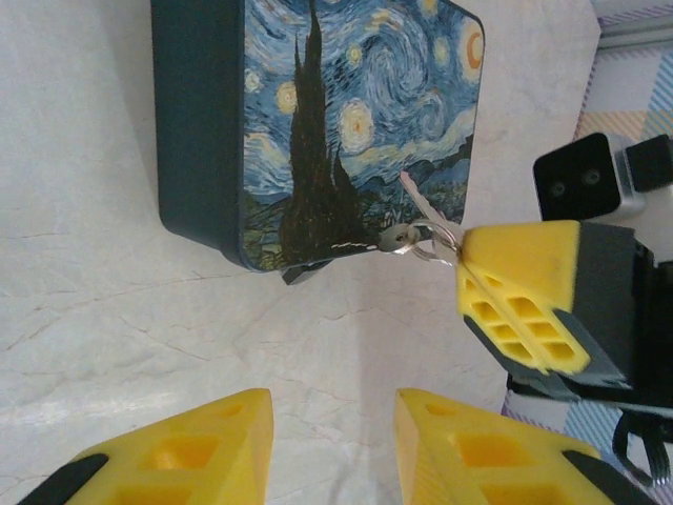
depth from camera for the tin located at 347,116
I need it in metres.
0.18 m
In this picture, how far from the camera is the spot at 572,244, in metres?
0.14 m
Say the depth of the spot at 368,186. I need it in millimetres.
197 mm
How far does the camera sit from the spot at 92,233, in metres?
0.18 m
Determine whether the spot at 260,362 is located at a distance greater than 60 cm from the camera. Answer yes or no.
no
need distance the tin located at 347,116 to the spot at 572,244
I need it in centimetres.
10 cm
